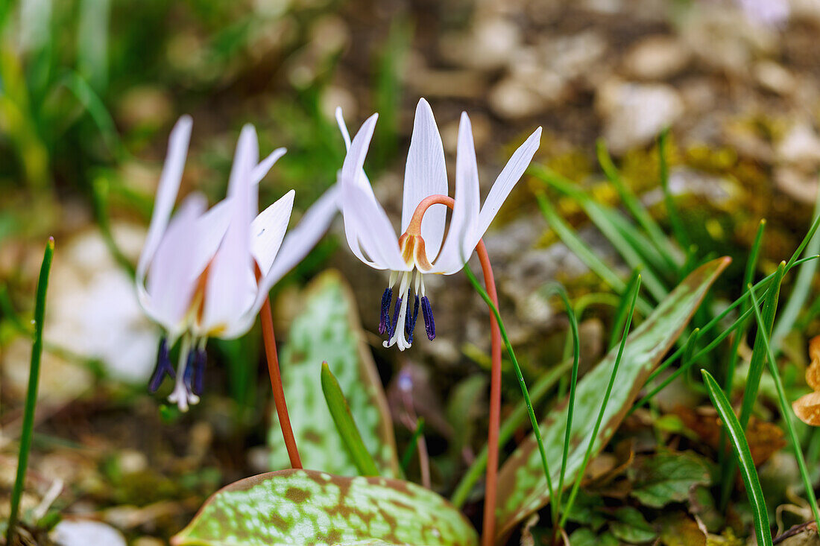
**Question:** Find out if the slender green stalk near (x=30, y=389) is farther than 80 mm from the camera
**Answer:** Yes

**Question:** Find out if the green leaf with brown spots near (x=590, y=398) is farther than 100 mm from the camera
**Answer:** Yes

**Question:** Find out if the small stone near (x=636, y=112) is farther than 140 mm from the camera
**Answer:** Yes

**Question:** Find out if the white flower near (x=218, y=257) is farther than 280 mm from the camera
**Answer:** No

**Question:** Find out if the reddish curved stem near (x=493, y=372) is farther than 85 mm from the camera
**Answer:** Yes

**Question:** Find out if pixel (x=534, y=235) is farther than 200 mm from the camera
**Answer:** Yes

